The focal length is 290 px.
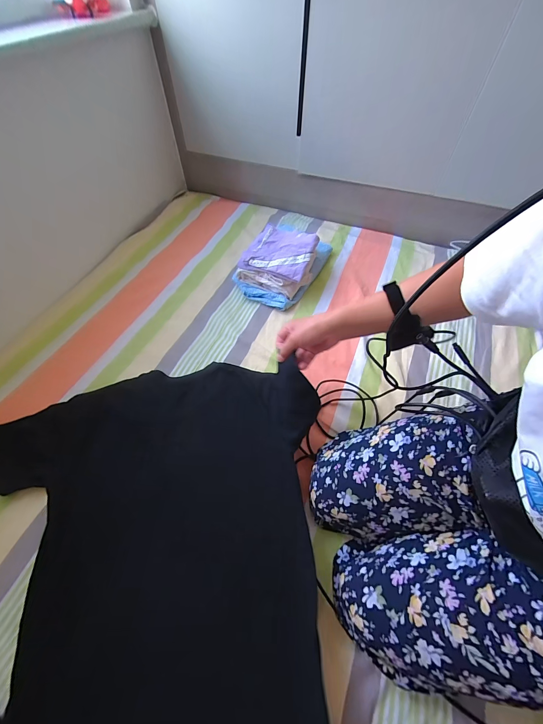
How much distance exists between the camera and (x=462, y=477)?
411mm

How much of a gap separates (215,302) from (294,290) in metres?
0.24

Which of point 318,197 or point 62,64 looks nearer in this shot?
point 62,64

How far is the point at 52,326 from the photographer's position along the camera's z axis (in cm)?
88.0

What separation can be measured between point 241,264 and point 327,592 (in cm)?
76.2

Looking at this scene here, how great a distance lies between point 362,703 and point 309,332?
0.54m

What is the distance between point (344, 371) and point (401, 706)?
564 millimetres

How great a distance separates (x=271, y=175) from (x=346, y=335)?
2.859ft

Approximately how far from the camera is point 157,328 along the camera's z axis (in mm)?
777

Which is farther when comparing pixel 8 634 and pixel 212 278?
pixel 212 278

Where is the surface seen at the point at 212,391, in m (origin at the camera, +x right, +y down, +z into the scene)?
(-0.133, 0.067, 0.646)

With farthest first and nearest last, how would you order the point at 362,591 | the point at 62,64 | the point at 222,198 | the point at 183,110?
1. the point at 222,198
2. the point at 183,110
3. the point at 62,64
4. the point at 362,591

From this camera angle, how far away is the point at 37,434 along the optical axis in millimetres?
572

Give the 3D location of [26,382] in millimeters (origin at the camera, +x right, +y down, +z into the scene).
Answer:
(-566, 48, 660)

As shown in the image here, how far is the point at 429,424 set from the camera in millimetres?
461

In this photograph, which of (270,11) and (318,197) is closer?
(270,11)

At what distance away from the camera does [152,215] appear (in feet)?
3.84

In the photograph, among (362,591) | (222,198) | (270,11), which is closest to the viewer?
(362,591)

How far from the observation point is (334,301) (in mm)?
842

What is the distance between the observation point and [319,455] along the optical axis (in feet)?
1.74

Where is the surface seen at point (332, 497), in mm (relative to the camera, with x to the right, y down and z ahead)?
(98, 220, 462)

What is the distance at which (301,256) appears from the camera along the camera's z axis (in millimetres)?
792

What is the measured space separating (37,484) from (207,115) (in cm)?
116.3
